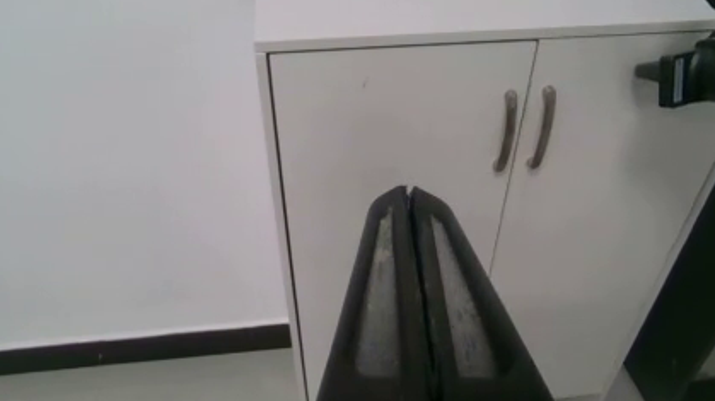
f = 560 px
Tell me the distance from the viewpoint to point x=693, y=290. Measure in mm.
815 millimetres
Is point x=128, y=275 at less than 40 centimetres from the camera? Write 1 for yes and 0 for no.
0
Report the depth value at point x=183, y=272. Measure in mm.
912 millimetres
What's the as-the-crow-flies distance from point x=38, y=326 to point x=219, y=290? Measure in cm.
31.5 centimetres
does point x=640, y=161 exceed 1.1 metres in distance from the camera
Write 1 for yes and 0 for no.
0
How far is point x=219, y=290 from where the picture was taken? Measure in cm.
94.9 centimetres
